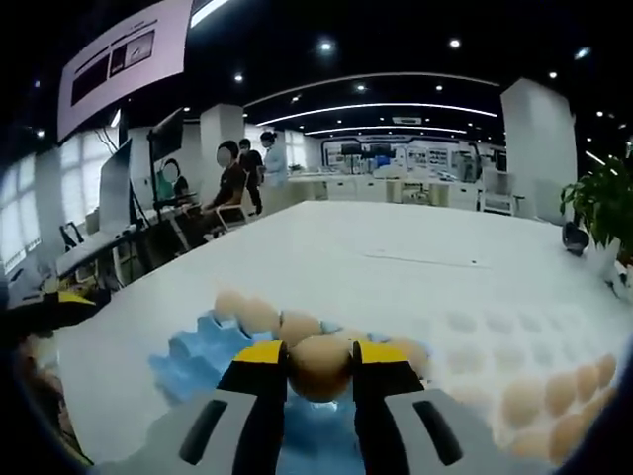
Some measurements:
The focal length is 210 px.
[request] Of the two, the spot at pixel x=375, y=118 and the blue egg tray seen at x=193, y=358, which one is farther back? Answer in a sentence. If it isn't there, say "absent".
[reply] The spot at pixel x=375, y=118 is the farther one.
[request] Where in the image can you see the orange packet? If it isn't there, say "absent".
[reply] absent
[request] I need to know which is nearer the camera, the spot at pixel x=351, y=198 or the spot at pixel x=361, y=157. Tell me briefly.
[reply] the spot at pixel x=351, y=198
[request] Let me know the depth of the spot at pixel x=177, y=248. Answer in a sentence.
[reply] It's about 1.7m away.
